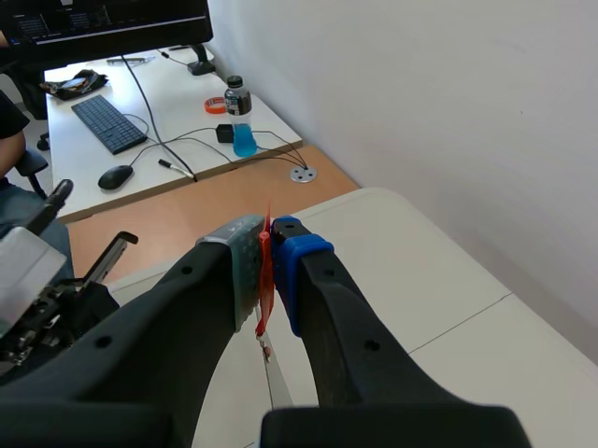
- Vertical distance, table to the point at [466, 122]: 88 mm
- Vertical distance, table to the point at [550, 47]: 231 mm
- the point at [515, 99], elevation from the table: 157 mm
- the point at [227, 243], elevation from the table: 326 mm
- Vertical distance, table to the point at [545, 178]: 73 mm
